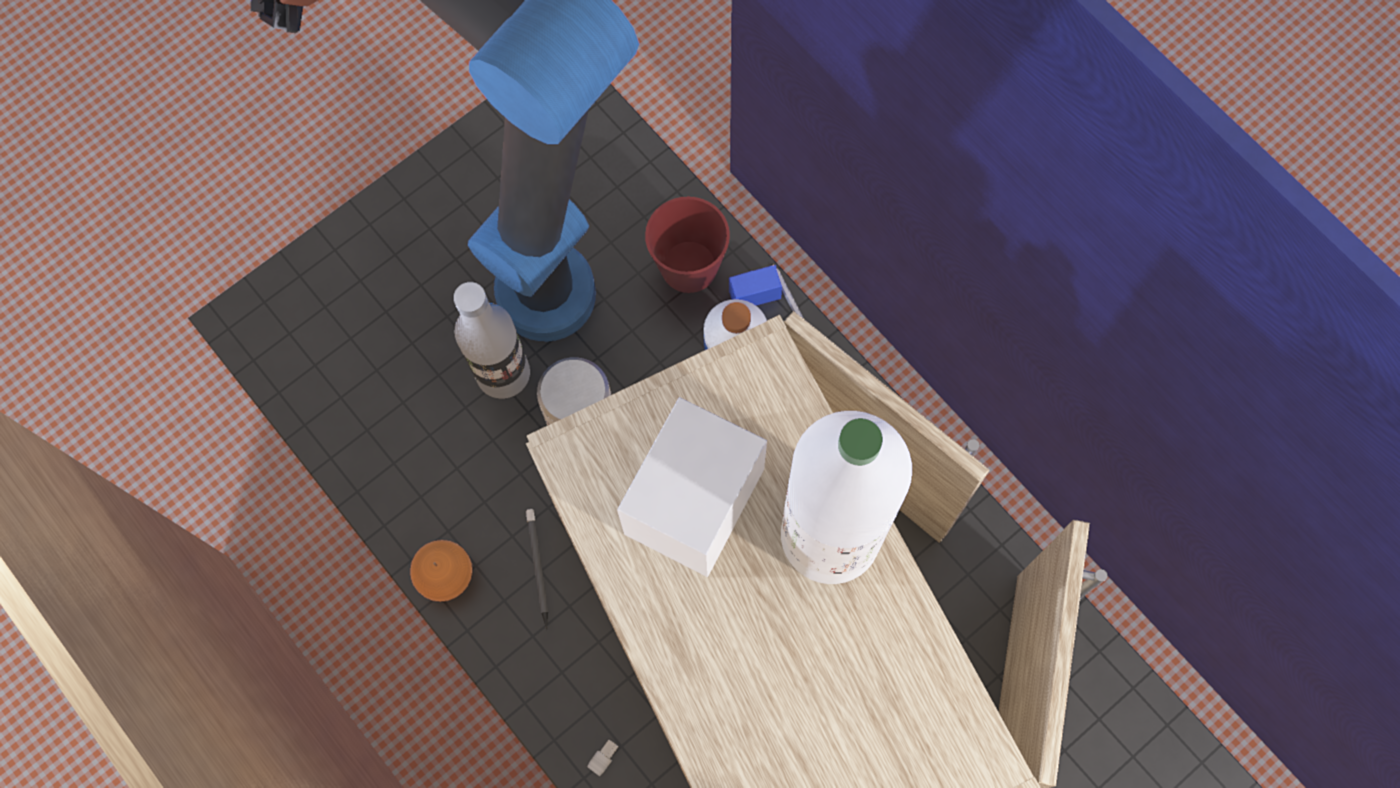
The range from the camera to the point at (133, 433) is 7.9 ft.
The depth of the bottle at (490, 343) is 5.0 ft.
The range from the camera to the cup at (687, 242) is 5.6 ft.
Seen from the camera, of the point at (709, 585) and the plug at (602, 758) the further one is the plug at (602, 758).
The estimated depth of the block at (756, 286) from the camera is 5.4 ft.
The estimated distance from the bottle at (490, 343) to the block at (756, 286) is 1.0 ft.
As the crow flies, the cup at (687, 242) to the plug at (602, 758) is 1.9 ft.
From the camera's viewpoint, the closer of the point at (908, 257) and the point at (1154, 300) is the point at (1154, 300).
